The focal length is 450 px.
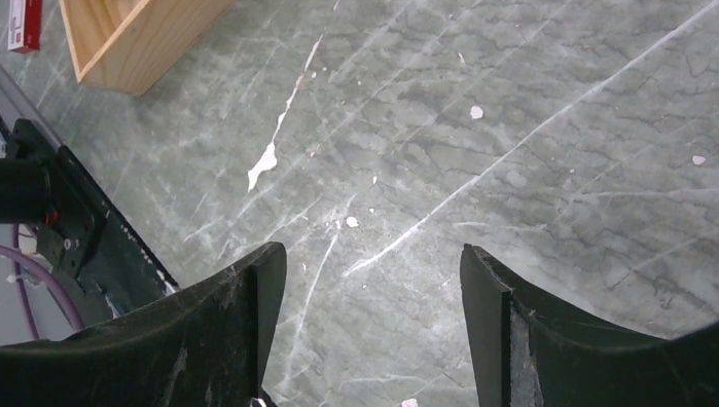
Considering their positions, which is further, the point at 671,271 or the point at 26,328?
the point at 26,328

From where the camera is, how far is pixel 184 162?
35.5 centimetres

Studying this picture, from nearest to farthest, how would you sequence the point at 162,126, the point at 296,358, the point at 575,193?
the point at 575,193, the point at 296,358, the point at 162,126

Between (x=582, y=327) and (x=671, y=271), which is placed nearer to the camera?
(x=582, y=327)

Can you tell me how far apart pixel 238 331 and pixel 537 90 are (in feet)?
0.559

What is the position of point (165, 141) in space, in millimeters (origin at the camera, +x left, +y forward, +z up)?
(156, 370, 50)

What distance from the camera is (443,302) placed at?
0.756ft

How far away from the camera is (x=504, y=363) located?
9.2cm

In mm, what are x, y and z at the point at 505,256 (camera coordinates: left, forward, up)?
(-71, 213, -26)

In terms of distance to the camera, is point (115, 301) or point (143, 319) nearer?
point (143, 319)

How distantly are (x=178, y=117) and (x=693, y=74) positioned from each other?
338 mm

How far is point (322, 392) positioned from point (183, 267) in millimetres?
152

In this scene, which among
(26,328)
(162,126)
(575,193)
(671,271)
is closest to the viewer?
(671,271)

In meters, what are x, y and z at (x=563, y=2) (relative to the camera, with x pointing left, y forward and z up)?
(-0.095, 0.199, 0.094)

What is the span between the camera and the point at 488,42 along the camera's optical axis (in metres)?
0.219

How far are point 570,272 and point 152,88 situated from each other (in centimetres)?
34.9

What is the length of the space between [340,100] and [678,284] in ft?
0.645

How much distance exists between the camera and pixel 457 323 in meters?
0.226

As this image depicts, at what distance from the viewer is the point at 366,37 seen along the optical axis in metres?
0.261

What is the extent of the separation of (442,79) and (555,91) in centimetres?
5.9

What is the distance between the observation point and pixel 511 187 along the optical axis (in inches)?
8.32

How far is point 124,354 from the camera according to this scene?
0.065 metres

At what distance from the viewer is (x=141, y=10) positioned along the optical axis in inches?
11.96
